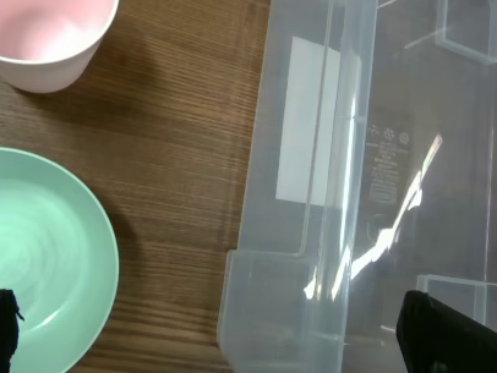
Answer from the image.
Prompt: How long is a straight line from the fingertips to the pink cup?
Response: About 21.6 centimeters.

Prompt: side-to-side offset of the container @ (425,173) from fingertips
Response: 18.1 centimeters right.

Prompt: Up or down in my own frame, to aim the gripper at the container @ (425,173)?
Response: Down.

